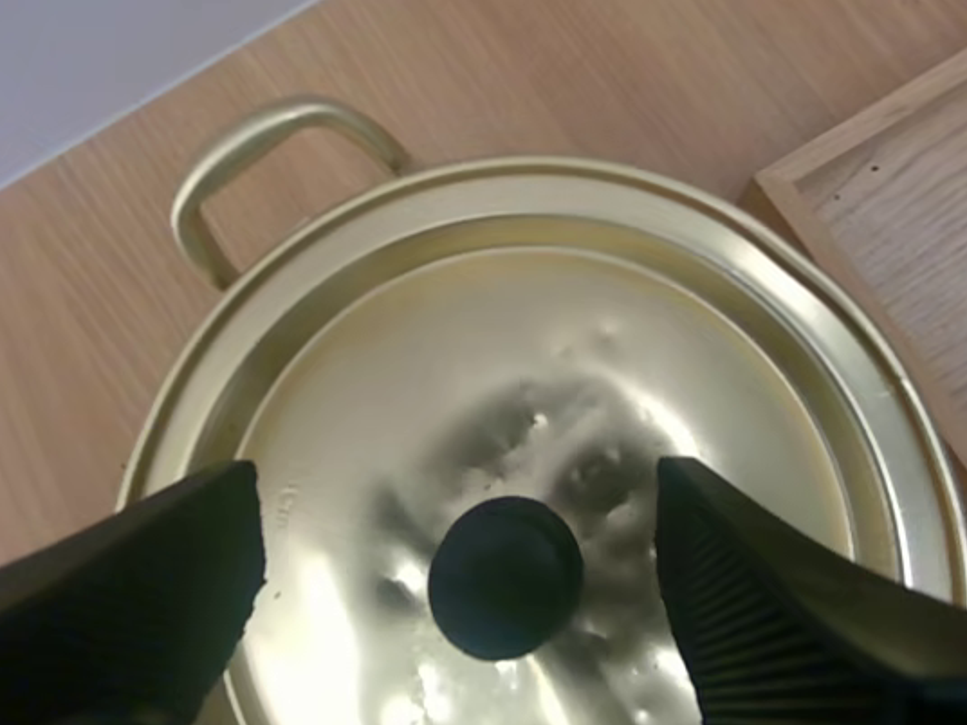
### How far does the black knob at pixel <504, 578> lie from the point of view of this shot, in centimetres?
11.6

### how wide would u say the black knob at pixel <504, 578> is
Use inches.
1.1

